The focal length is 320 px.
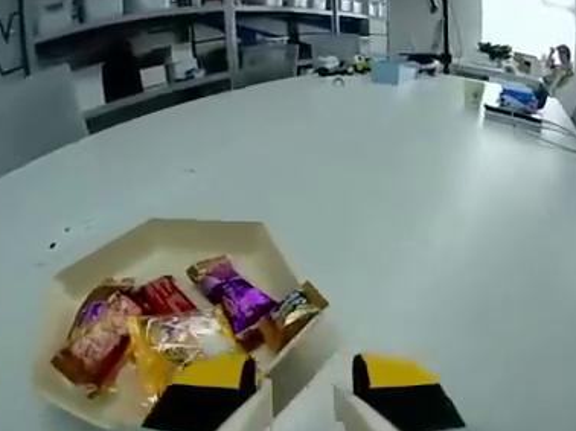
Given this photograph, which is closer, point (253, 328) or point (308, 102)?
point (253, 328)

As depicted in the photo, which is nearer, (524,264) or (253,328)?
(253,328)

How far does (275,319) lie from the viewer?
185 mm

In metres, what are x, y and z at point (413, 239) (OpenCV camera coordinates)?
(0.120, 0.023, 0.291)

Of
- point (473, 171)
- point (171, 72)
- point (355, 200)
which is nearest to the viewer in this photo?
point (355, 200)

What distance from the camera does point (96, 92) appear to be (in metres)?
1.783

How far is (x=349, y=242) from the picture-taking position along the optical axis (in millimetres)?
296

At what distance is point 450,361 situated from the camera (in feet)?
0.573

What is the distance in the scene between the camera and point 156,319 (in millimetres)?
171

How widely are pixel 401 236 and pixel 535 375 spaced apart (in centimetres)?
18.2

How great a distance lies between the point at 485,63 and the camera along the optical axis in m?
2.917

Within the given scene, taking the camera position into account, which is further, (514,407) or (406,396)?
(514,407)

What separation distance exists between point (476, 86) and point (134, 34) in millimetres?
2479

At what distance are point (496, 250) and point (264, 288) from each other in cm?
22.0

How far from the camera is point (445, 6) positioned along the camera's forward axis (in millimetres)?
1544

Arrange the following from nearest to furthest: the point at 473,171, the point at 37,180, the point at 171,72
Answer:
the point at 473,171 → the point at 37,180 → the point at 171,72

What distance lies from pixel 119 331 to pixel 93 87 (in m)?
2.190

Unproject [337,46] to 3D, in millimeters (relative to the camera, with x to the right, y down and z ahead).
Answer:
(422, -1480, 2522)

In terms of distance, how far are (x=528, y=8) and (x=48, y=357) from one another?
233.53 inches

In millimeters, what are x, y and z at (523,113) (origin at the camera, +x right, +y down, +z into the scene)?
(619, -272, 653)

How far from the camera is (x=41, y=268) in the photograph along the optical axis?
283 mm

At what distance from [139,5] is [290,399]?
2204 mm

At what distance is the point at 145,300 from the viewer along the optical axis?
21.5 cm
